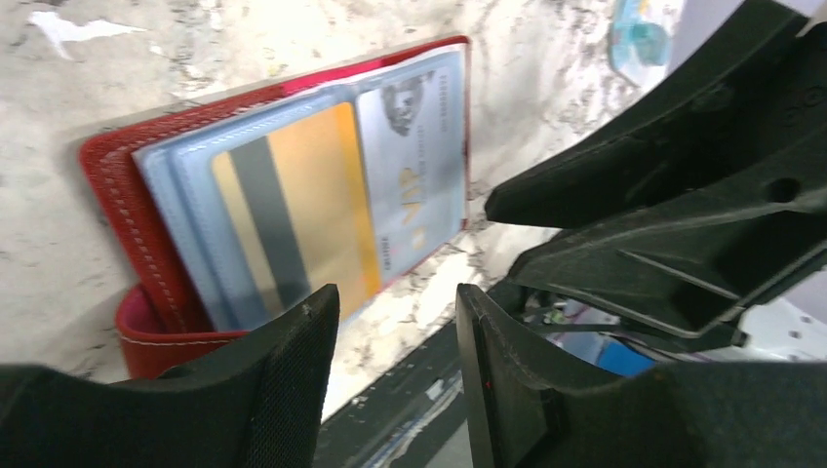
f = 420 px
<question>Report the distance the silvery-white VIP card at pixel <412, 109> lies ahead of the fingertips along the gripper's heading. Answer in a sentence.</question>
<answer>It's 6.8 centimeters.</answer>
